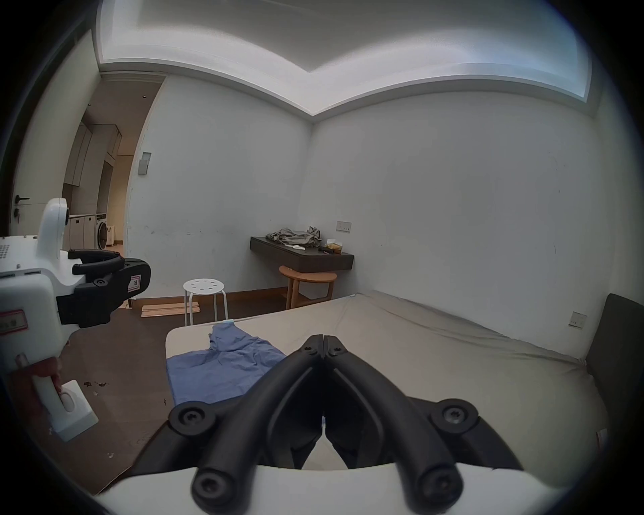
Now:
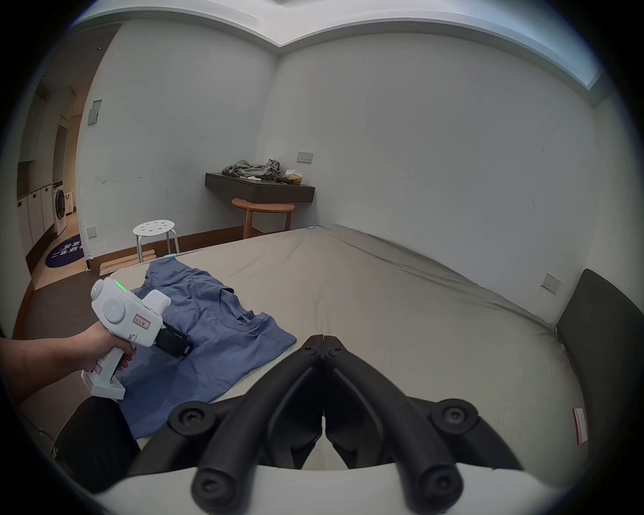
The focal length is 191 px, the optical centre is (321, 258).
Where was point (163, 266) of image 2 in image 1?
[224, 331]
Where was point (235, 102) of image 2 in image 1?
[276, 170]
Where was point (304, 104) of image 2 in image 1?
[339, 174]
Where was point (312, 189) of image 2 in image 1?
[351, 257]
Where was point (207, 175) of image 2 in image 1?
[252, 239]
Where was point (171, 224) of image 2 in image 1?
[221, 285]
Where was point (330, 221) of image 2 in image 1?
[368, 287]
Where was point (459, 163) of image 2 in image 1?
[485, 223]
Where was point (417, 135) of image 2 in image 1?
[445, 201]
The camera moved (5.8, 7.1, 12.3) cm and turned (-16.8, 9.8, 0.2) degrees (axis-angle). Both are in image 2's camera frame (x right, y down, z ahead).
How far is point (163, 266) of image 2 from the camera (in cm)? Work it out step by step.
Match in image 1: (224, 331)
Lens distortion: too large to triangulate
Depth ≈ 52.2 cm
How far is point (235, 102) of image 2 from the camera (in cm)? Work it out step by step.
Match in image 1: (276, 170)
Lens distortion: too large to triangulate
Depth ≈ 140.6 cm
